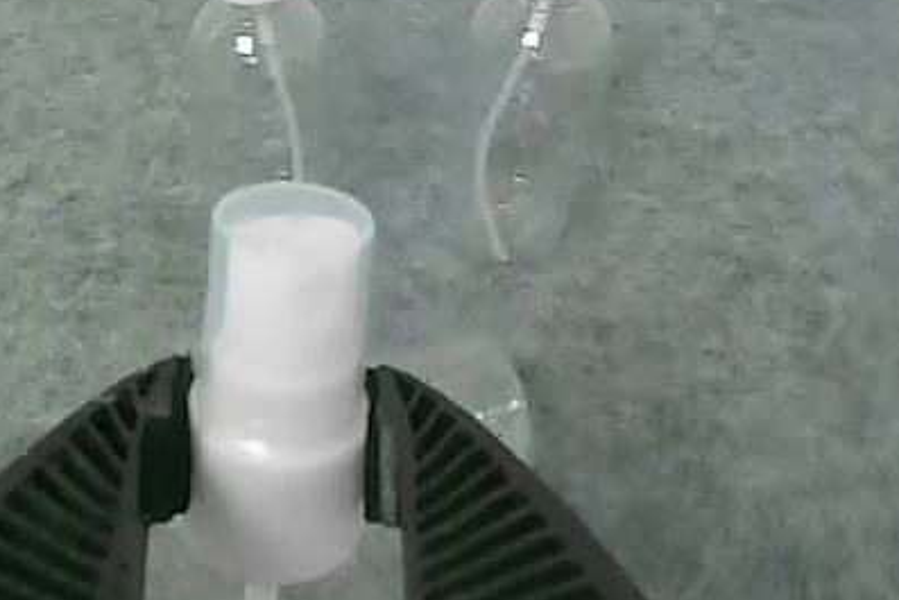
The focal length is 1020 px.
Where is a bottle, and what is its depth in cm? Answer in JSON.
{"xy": [259, 37], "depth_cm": 23.8}
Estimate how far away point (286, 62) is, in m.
0.244
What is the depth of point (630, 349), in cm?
29.3
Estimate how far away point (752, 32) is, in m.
0.373
